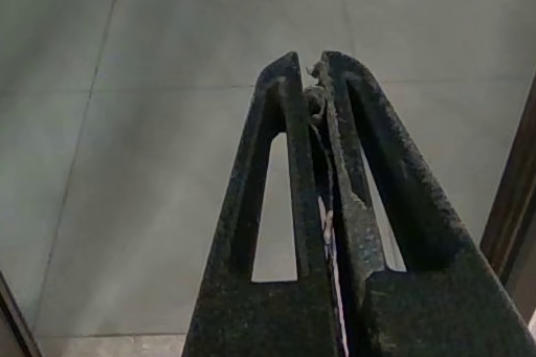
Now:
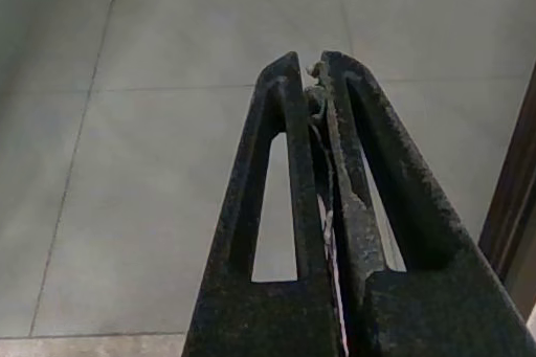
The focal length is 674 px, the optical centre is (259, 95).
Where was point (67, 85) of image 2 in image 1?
[68, 85]
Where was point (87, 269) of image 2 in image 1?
[88, 269]
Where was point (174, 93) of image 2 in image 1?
[175, 94]
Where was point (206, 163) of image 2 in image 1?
[207, 164]
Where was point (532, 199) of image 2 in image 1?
[534, 201]
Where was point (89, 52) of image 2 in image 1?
[90, 52]
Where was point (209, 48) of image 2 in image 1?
[211, 49]
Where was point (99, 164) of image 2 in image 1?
[101, 165]
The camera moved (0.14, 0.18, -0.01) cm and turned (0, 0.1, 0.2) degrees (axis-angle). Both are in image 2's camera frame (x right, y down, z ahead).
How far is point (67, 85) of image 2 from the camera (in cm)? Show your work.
Match in image 1: (68, 85)
Lens distortion: small
Without the rotation = (68, 85) rotated by (0, -0.1, -0.2) degrees = (67, 86)
Shift in y = 86 − 85 = 1 px, too small to triangulate
Depth by eye ≈ 152.0 cm
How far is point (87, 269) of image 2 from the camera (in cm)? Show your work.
Match in image 1: (88, 269)
Lens distortion: small
Without the rotation = (88, 269) rotated by (0, -0.1, -0.2) degrees = (87, 270)
Shift in y = 270 − 269 = 1 px, too small to triangulate
Depth by eye ≈ 117.1 cm
